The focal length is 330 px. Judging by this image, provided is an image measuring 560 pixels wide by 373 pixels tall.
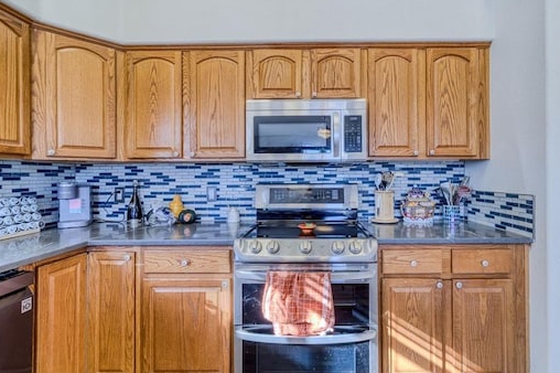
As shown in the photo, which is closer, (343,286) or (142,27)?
(343,286)

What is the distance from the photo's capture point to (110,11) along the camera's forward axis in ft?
7.17

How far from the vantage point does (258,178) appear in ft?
8.35

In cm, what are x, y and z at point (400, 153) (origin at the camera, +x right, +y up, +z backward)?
(81, 22, -213)

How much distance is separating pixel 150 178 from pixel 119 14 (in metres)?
1.14

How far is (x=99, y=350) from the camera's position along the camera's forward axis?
1976 millimetres

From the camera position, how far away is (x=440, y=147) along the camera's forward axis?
83.0 inches

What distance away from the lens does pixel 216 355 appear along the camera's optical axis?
1922 millimetres

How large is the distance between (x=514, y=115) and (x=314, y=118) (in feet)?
3.92

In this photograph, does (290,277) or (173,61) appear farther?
(173,61)

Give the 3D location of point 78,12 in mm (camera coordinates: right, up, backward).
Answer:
(-1211, 1058, -2071)

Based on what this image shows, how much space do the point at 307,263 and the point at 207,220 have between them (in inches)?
41.5

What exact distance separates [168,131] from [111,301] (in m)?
1.08

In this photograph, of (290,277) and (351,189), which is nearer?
(290,277)

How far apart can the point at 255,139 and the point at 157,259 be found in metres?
0.92

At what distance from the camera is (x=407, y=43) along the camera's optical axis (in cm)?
208

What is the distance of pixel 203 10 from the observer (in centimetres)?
219

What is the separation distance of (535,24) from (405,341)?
1878mm

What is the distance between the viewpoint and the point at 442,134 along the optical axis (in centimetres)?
210

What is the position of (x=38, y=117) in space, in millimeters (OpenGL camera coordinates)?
(-1407, 409, -2045)

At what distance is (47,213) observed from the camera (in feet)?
8.06
